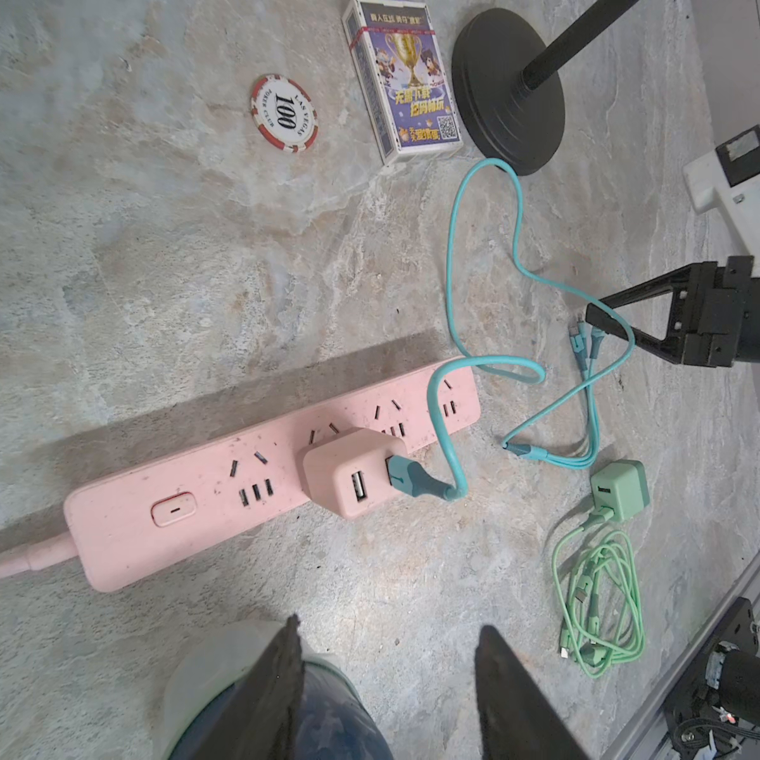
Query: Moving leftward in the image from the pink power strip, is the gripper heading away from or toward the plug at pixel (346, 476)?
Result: away from
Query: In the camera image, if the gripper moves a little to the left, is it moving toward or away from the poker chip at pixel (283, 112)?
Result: toward
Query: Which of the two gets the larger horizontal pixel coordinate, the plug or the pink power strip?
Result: the plug
